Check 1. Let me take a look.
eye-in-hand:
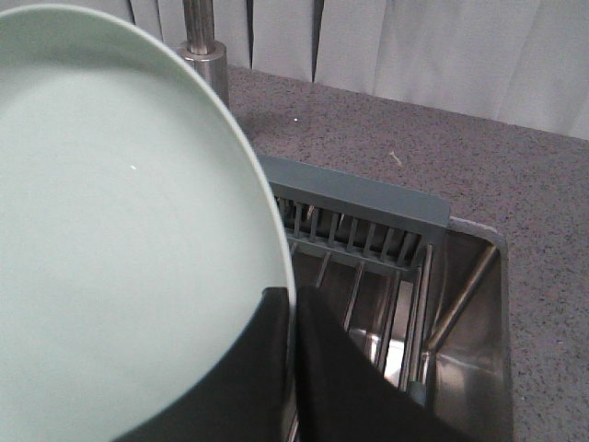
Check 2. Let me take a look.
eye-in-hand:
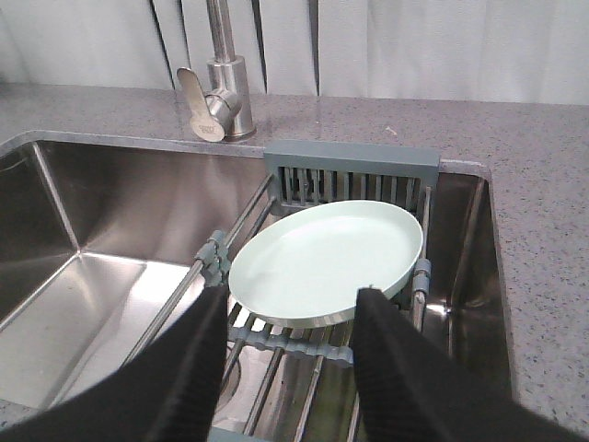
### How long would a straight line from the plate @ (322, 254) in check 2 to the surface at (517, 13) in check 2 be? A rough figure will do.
about 379 millimetres

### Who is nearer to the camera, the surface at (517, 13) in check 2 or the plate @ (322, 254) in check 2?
the plate @ (322, 254) in check 2

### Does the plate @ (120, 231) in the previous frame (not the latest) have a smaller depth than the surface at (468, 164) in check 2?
yes

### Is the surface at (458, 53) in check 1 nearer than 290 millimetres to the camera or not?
no

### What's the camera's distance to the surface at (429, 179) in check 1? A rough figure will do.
about 443 millimetres

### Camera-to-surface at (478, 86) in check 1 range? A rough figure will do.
about 501 millimetres

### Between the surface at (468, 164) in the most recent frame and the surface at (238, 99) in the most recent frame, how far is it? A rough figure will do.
about 267 millimetres

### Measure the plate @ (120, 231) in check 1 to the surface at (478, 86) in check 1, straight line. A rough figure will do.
about 450 millimetres

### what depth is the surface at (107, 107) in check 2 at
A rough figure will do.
about 700 millimetres

